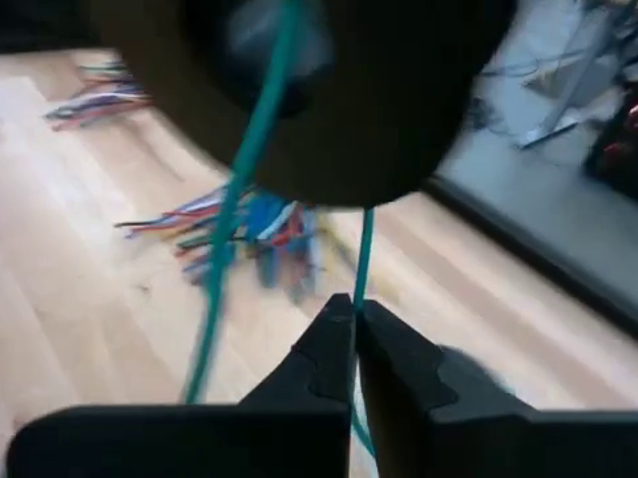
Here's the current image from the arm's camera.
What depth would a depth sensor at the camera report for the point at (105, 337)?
24 centimeters

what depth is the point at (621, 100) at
204 centimeters

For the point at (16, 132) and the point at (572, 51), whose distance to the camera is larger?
the point at (572, 51)

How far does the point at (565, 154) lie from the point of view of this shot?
230 centimeters

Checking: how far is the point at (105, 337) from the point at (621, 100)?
248 centimeters

